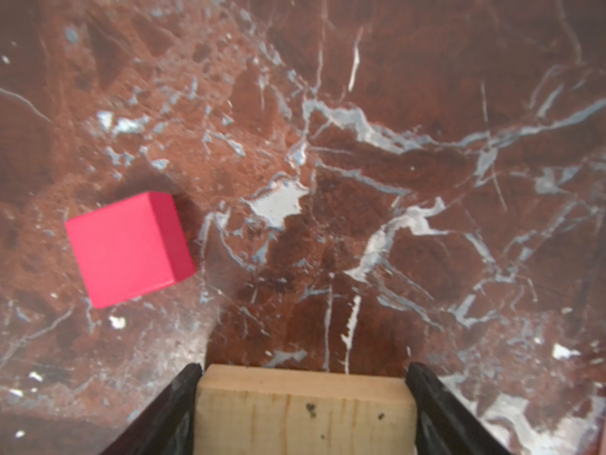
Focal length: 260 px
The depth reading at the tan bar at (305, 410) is 0.09 meters.
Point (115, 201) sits 0.10 meters from the camera.
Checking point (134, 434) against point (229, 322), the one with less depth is point (134, 434).
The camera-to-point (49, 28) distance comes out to 0.09 meters.
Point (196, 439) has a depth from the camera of 0.09 meters.
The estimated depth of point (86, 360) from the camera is 0.10 meters.
